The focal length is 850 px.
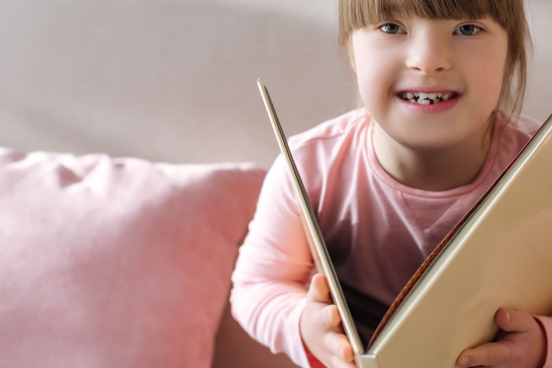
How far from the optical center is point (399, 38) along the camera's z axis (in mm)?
783

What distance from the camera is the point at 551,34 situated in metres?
1.11

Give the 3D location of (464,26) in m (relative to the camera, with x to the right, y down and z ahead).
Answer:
(0.17, -0.14, 0.78)

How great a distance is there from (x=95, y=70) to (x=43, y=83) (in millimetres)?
82

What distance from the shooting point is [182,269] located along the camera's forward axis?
3.54 ft

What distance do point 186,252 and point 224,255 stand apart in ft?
0.18

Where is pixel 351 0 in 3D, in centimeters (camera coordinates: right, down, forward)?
(7, -17, 81)

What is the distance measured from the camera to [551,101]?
1095mm

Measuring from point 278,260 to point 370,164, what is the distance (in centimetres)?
15

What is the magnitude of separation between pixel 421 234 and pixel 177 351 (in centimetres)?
36

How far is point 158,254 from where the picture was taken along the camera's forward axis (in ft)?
3.51

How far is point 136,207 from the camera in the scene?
42.8 inches

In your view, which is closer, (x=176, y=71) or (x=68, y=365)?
(x=68, y=365)

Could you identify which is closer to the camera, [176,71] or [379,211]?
[379,211]

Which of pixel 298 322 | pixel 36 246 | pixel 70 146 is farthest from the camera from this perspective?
pixel 70 146

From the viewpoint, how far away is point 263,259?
97cm

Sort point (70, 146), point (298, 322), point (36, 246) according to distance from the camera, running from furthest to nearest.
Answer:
point (70, 146) → point (36, 246) → point (298, 322)

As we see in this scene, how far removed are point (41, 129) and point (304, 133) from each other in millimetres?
466

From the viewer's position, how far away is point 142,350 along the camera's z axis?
3.41ft

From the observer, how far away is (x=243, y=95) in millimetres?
1206

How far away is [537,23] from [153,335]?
0.64 m

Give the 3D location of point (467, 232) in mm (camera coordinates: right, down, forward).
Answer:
(139, 35, 612)

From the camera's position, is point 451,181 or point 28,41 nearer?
point 451,181
